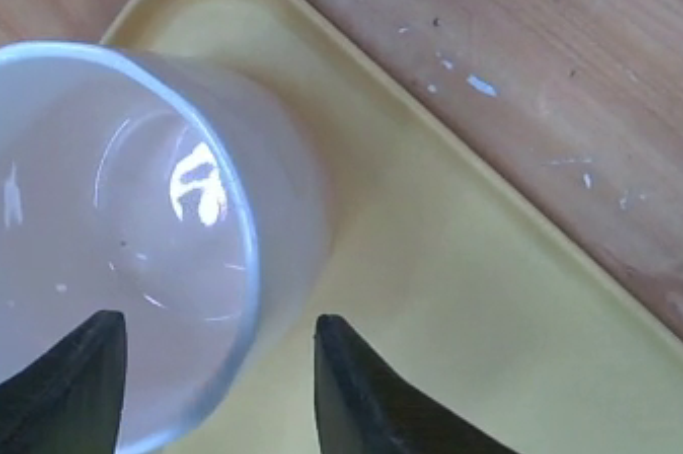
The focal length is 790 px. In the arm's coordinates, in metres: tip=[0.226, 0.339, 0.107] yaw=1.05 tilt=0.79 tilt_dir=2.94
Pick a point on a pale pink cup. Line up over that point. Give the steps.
Pale pink cup: at (69, 179)
Going straight down, the gripper lands at: (268, 297)
Gap right in the picture ≈ -0.071 m
Gap up in the picture ≈ 0.024 m
Picture right, in the arm's axes = (cos(yaw), sin(yaw)) = (cos(1.05), sin(1.05)) = (0.498, 0.867)
Picture up, in the arm's axes = (-sin(yaw), cos(yaw)) = (-0.867, 0.498)
Move = gap right · picture right + gap up · picture up = -0.071 · (0.498, 0.867) + 0.024 · (-0.867, 0.498) = (-0.056, -0.050) m
New position = tip + move = (0.226, 0.339) + (-0.056, -0.050) = (0.170, 0.289) m
Length of the move = √((-0.056)² + (-0.050)²) = 0.075 m
Lined up before the move (within 0.02 m)? 0.075 ≥ 0.02, so no
